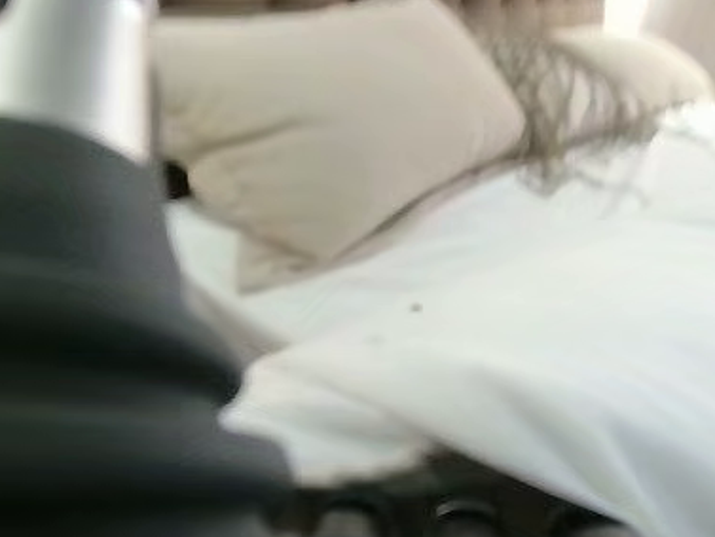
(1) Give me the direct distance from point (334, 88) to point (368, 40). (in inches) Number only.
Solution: 6.4
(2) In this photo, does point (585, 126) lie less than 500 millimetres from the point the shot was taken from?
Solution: No
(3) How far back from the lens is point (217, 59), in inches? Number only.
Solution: 28.9
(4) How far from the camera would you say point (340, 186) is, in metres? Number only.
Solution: 0.706
